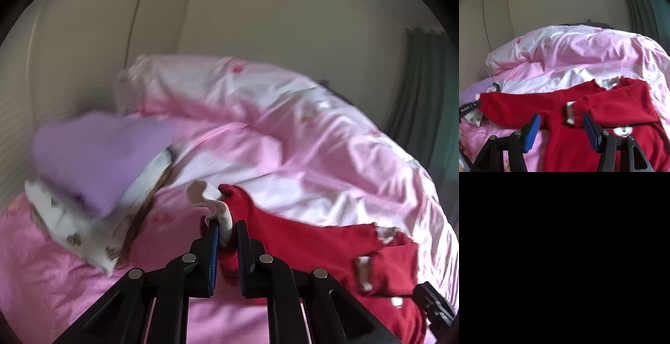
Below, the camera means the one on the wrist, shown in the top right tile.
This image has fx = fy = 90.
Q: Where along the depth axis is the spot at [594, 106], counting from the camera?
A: 21.1 cm
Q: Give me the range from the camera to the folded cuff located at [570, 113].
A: 22.2 cm
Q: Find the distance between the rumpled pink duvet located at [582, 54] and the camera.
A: 40.7 cm
